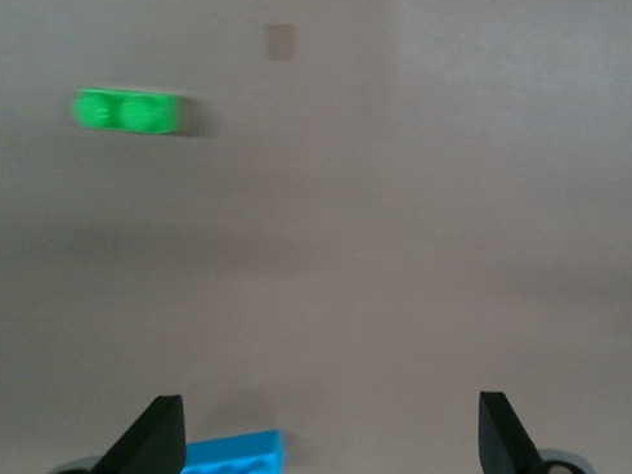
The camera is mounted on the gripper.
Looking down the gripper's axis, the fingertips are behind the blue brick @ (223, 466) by 287 millimetres.
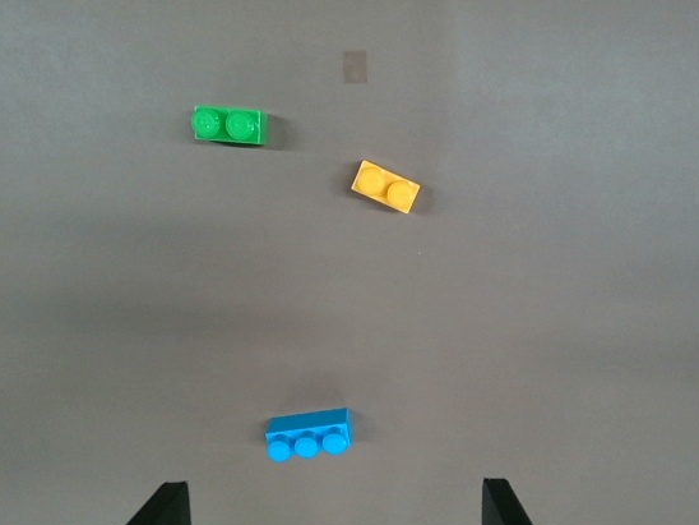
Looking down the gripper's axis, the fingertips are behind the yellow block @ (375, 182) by 330 millimetres.
